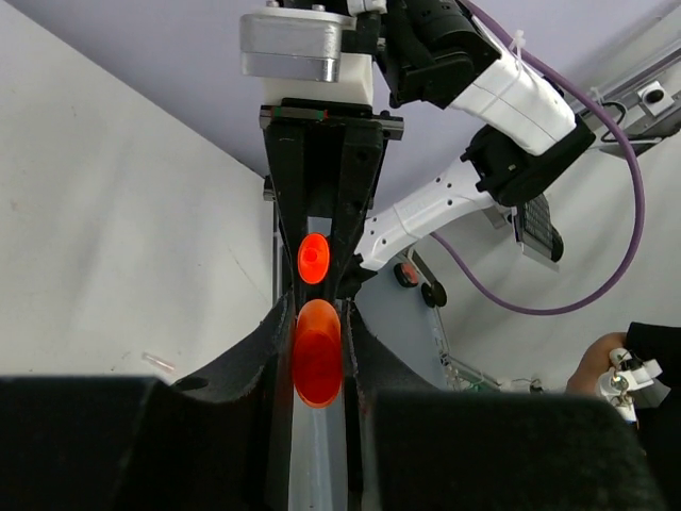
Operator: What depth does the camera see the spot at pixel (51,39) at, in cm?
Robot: 56.0 centimetres
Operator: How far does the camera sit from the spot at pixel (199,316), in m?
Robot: 0.519 metres
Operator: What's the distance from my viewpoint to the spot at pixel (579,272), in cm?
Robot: 137.8 centimetres
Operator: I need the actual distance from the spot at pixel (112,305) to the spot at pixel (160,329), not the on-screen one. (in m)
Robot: 0.058 metres
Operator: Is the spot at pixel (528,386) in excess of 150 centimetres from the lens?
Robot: Nope
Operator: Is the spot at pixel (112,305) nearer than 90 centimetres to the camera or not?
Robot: Yep
